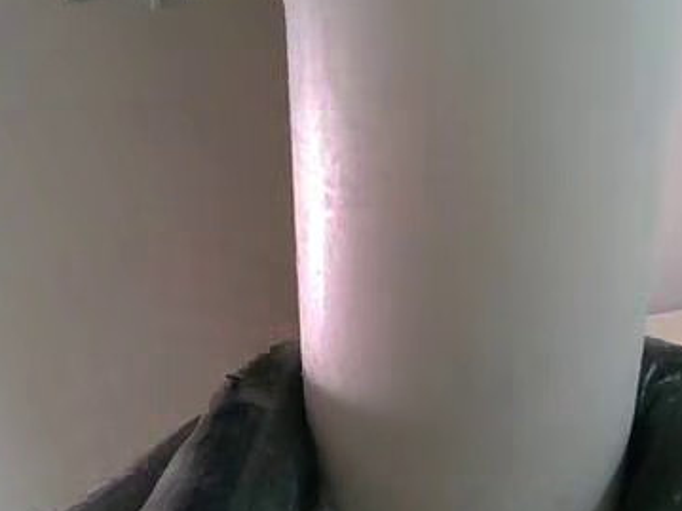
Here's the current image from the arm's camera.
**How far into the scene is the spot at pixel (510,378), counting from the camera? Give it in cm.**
6.6 cm

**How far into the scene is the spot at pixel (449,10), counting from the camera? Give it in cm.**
6.1 cm

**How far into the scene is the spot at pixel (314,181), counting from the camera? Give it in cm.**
7.2 cm

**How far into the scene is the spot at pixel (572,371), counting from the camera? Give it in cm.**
6.7 cm

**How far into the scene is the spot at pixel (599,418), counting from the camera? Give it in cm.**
6.9 cm

